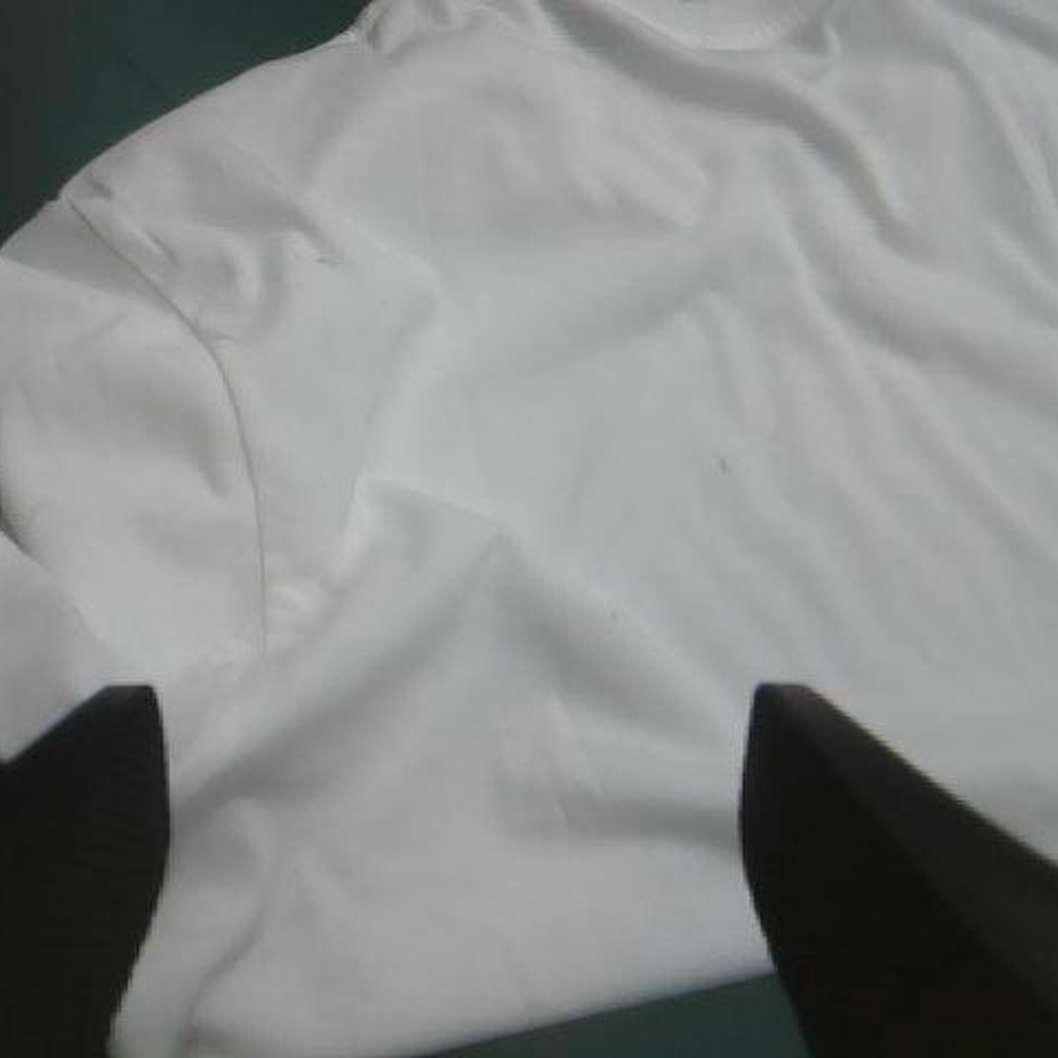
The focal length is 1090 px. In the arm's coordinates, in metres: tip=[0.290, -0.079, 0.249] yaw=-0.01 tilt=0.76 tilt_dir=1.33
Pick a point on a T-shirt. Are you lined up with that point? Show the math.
T-shirt: pixel (523, 380)
Where the gripper would land if lowered straight down: (322, 844)
Offset right in the image: about 0.060 m
Offset up in the image: about 0.136 m
Image right, in the arm's axes = (cos(yaw), sin(yaw)) = (cos(-0.01), sin(-0.01)) = (1.000, -0.010)
Image up, in the arm's axes = (-sin(yaw), cos(yaw)) = (0.010, 1.000)
Move = offset right * image right + offset up * image up = 0.060 * (1.000, -0.010) + 0.136 * (0.010, 1.000) = (0.061, 0.135) m
Goal = tip + move = (0.290, -0.079) + (0.061, 0.135) = (0.351, 0.056) m
Length of the move = sqrt(0.061^2 + 0.135^2) = 0.148 m
Lined up (within 0.02 m)? 0.148 >= 0.02, so no
